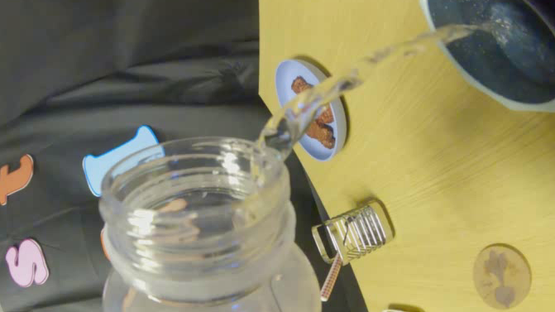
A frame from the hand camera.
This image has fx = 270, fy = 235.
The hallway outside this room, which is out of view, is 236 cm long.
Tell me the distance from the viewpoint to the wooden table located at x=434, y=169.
It's 263 mm away.
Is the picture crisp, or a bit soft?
A bit soft and grainy
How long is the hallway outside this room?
The hallway is 236 cm long.
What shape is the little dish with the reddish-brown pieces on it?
The dish is oval.
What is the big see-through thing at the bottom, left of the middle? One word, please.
Jar
